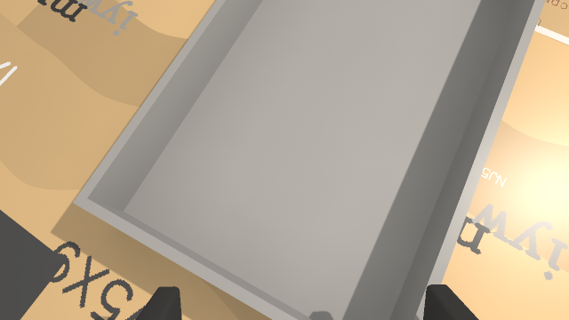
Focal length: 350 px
Now find how far the spot at pixel (308, 314) is from the tray @ (318, 149). Roughly is fine. 8 cm or so.
What depth would a depth sensor at the camera report for the tray @ (318, 149)? Roughly is fine. The depth is 18 cm.
The spot at pixel (215, 293) is how far from the camera? Roughly is fine. Maybe 16 cm.
Say the depth of the spot at pixel (523, 149). Roughly is fine. Somewhere near 17 cm.
How far is the spot at pixel (308, 314) from where the picture was taken? Roughly is fine. Its depth is about 15 cm.
Range to the spot at pixel (116, 245)? Roughly is fine. 17 cm.
